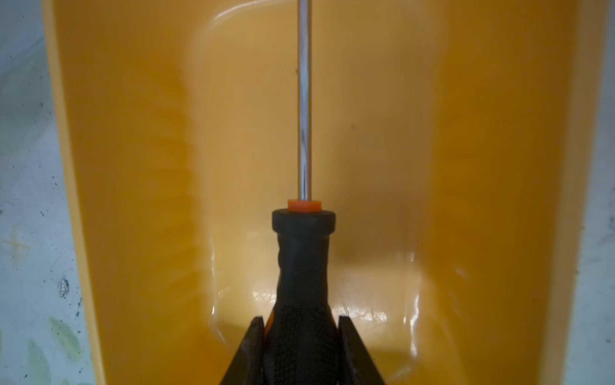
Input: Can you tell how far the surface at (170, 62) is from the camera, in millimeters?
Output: 128
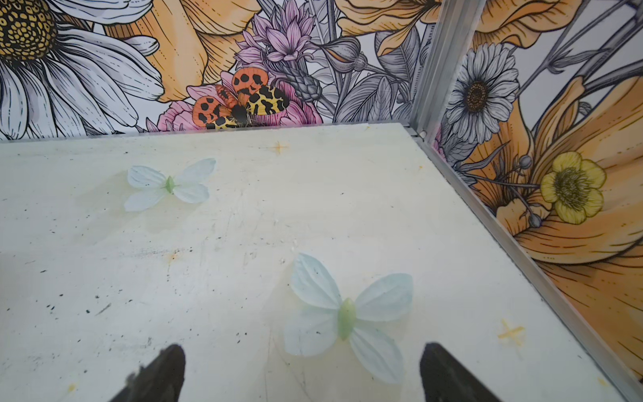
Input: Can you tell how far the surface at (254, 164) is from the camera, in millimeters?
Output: 337
